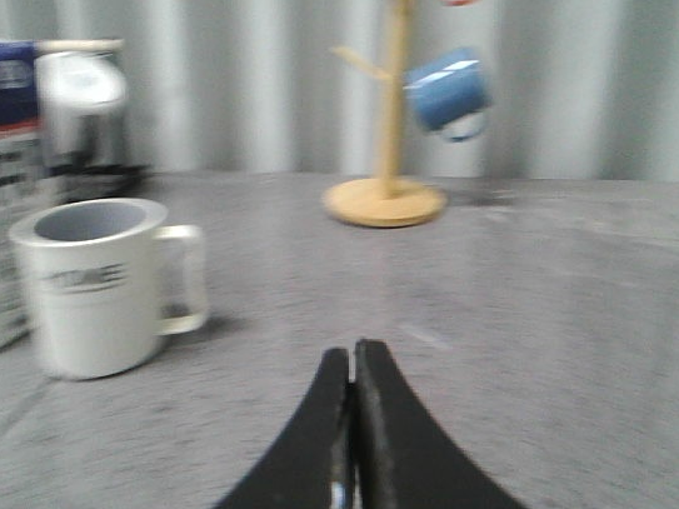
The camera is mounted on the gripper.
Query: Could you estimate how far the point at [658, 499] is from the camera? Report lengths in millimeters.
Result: 296 mm
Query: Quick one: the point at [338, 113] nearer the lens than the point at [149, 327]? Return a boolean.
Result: False
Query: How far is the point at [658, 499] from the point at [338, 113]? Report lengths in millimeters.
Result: 594 mm
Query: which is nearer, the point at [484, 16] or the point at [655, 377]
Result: The point at [655, 377]
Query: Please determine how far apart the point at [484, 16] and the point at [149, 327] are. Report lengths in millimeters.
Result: 531 mm
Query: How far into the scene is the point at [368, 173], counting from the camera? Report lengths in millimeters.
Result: 801 mm
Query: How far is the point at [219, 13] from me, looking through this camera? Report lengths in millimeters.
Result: 749 mm
